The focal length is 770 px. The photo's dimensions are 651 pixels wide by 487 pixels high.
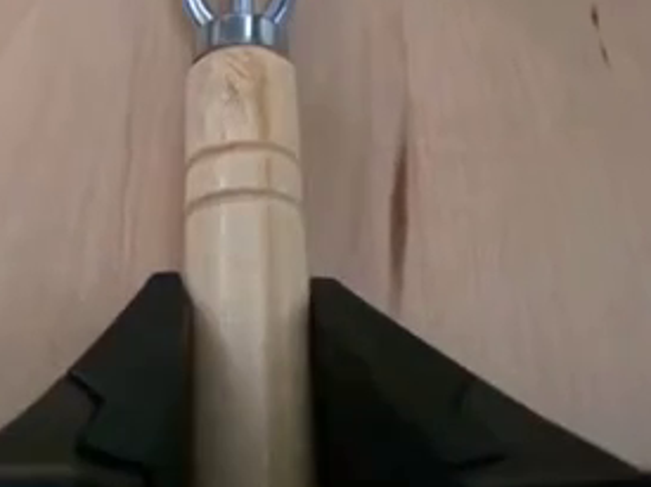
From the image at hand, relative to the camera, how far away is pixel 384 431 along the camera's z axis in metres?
0.077

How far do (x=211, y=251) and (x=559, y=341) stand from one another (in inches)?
2.10

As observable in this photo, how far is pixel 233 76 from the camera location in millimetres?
100

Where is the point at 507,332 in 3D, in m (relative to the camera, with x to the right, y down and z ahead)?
(0.025, 0.012, 0.116)

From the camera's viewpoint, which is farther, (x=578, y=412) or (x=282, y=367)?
(x=578, y=412)

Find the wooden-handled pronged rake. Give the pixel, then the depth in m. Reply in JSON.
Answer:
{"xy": [245, 117], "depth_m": 0.099}

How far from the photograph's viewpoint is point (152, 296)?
0.315 ft

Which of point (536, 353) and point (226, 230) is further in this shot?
point (536, 353)

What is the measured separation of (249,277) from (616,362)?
0.057 meters

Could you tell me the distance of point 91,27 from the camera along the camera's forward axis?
0.117 metres

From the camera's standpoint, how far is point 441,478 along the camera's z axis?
6.6 centimetres

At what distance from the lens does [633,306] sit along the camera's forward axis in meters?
0.122

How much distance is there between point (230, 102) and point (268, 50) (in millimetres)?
11

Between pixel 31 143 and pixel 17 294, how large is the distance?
0.076 ft

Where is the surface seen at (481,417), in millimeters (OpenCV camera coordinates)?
(13, 15, 72)

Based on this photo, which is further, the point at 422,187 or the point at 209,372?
the point at 422,187

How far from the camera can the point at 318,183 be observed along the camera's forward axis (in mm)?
117

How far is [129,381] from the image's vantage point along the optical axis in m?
0.073
